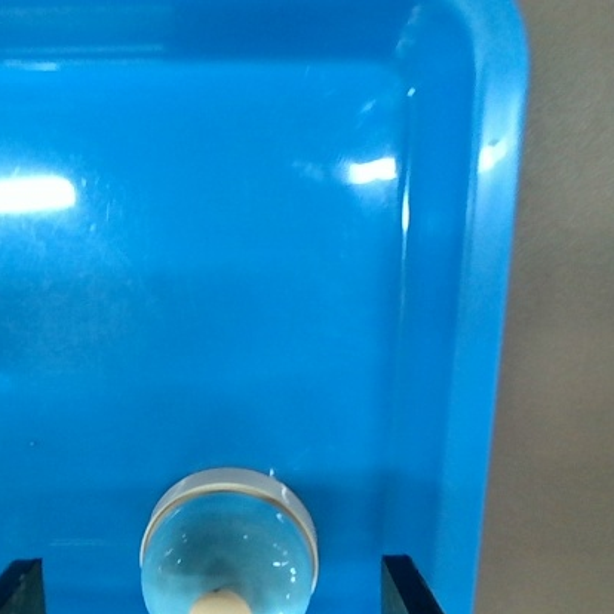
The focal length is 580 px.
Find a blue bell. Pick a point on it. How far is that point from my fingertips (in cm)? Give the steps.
Where the fingertips would meet: pixel (211, 567), depth ≈ 16.4 cm
Blue bell: pixel (229, 564), depth ≈ 17.8 cm
Forward = object depth - fingertip depth = 17.8 - 16.4 = 1.4 cm
Right of the fingertips ≈ 0.4 cm
Down from the fingertips ≈ 0.4 cm
Straight-line distance = √(forward² + right² + down²) = √(1.4² + 0.4² + 0.4²) = 1.5 cm
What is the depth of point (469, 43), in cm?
14.9
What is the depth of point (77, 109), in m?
0.187
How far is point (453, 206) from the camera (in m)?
0.163
